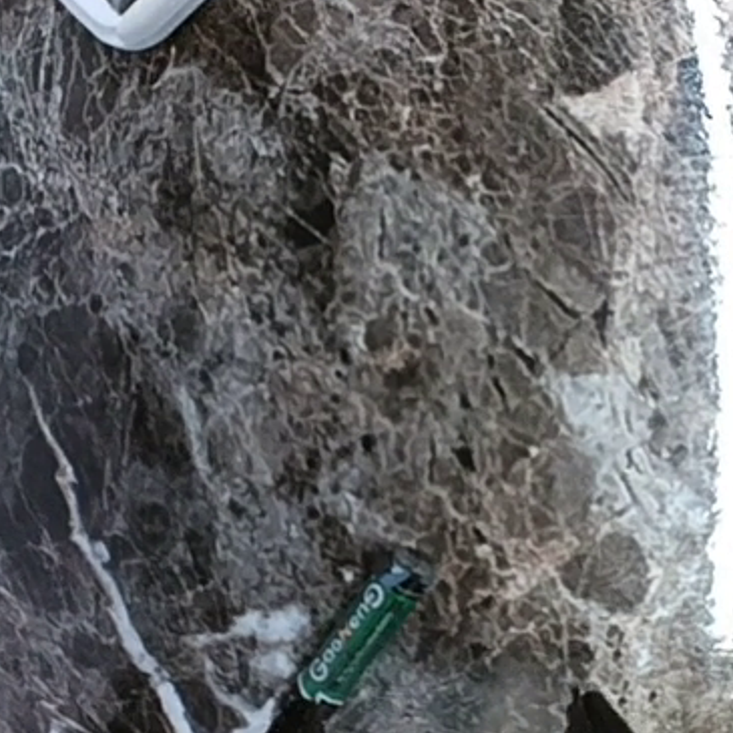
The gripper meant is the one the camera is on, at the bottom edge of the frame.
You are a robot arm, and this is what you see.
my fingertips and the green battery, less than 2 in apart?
yes
